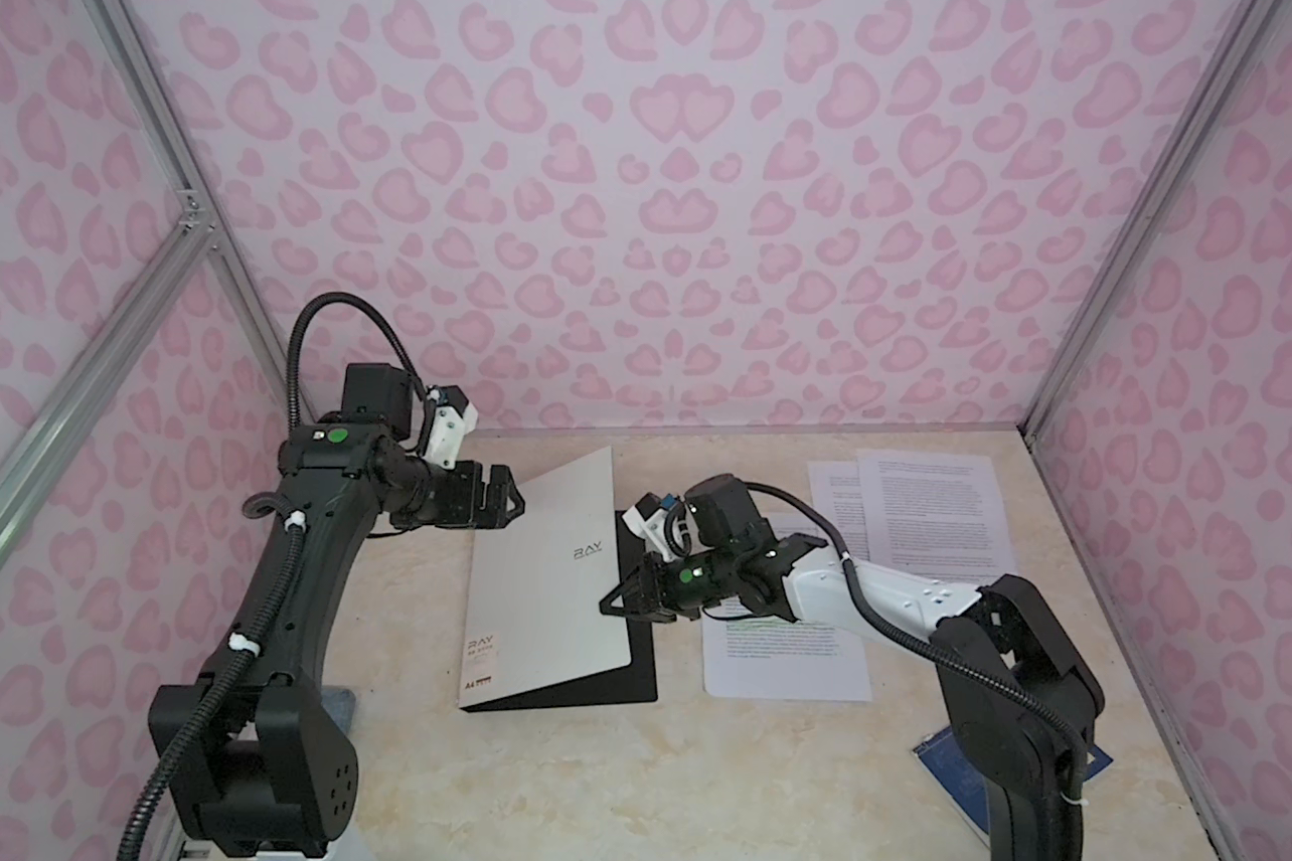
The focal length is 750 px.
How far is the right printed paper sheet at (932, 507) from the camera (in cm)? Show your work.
Actual span ≈ 21.7 cm
Edge pixels: (859, 507), (1004, 507)
Apparent span = 1004 - 859 = 145 px
Distance = focal length × actual span / apparent span = 750 × 21.7 / 145 = 112.2 cm
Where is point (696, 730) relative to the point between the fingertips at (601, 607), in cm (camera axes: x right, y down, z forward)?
11.5, 15.6, 3.5
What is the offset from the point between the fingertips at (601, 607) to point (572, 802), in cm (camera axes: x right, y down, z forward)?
-3.2, 22.0, -2.3
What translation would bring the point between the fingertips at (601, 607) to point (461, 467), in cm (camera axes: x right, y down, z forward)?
-13.3, -15.9, -13.4
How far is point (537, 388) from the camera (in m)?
1.197
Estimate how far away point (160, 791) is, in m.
0.394
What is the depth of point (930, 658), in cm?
50.6
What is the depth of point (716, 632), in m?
1.003
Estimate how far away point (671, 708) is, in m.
0.931
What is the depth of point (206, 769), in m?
0.452
